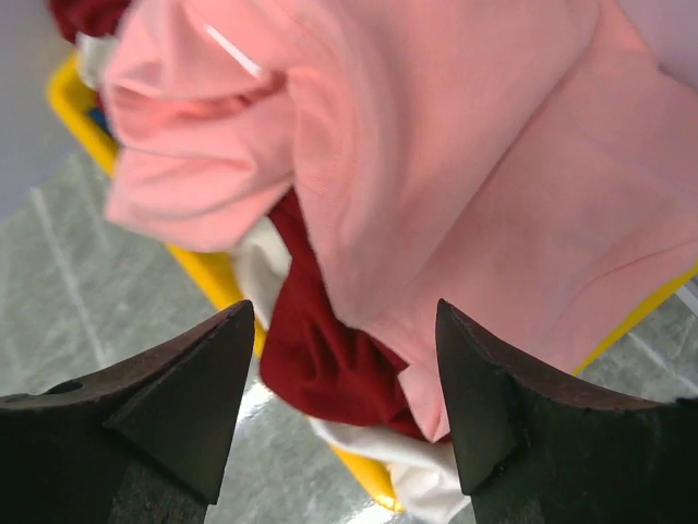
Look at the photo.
As a diptych made by cutting this image in two, which panel shows the part of the pink shirt seen at <458, 143>, left or right?
Answer: right
If the pink shirt seen at <458, 143> must end up exactly halfway across the photo, which way does it travel, right or left?
Answer: left
